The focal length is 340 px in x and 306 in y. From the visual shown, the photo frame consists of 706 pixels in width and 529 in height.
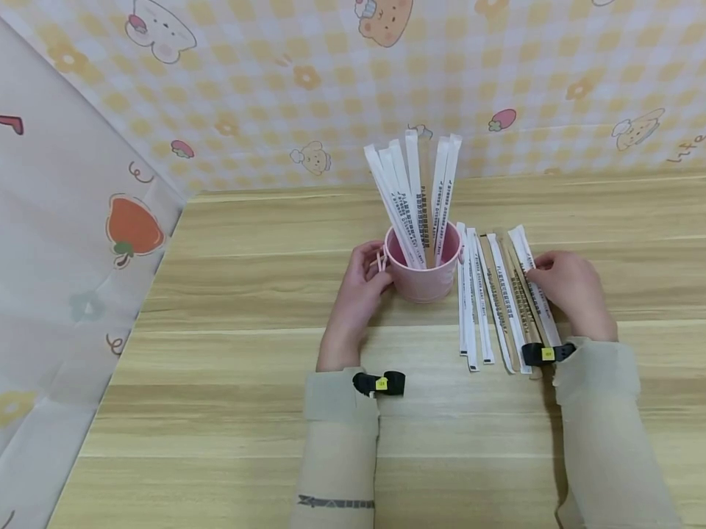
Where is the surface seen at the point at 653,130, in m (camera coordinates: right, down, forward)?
(0.461, -0.230, 0.479)

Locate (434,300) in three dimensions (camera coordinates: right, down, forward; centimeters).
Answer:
(11.6, 5.7, 48.0)

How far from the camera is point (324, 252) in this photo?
563mm

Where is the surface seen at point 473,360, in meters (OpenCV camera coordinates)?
(0.154, 0.136, 0.425)

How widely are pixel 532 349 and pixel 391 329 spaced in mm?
183

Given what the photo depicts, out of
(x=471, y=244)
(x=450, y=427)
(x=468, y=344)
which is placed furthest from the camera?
(x=471, y=244)

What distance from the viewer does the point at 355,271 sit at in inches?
16.89

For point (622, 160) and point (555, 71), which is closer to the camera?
point (555, 71)

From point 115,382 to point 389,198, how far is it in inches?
17.97

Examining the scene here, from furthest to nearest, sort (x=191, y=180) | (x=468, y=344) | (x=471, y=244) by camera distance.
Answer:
(x=191, y=180) → (x=471, y=244) → (x=468, y=344)

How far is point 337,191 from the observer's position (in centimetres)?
65.8

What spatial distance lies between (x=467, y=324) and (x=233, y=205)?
0.468 meters

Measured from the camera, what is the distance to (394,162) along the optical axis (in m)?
0.396

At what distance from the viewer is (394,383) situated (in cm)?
42.5

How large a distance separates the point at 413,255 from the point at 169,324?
37.6 centimetres

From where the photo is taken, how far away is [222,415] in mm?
454

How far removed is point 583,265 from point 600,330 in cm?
9.1

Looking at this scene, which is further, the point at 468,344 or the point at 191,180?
the point at 191,180

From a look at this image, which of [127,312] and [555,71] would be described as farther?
[127,312]

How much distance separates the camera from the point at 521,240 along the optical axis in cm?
49.8

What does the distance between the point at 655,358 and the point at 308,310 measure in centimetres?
46.3

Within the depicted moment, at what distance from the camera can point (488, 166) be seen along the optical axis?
0.577 meters

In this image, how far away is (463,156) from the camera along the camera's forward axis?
1.854 feet
